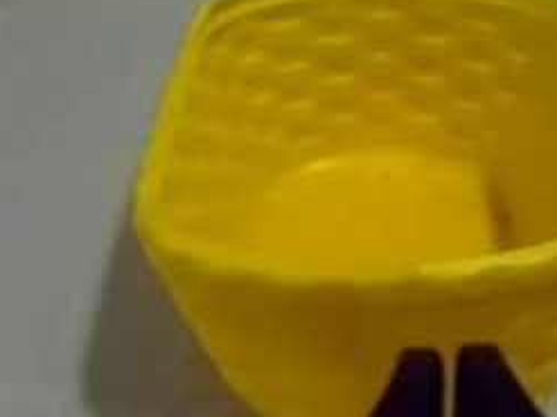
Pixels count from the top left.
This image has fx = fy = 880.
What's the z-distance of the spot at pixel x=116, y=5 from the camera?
about 705 mm
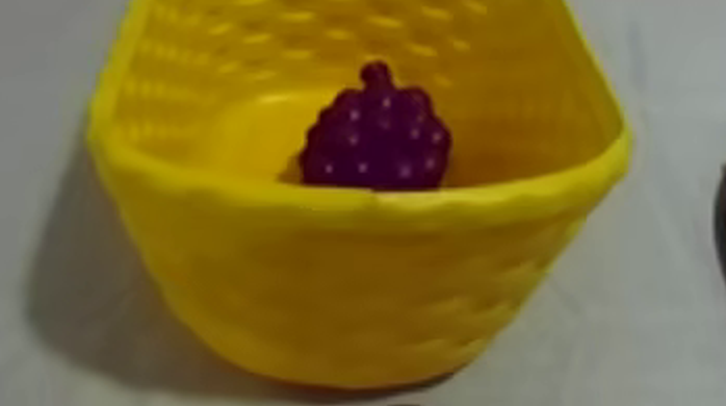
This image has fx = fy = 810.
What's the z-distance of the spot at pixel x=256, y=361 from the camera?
about 304 mm
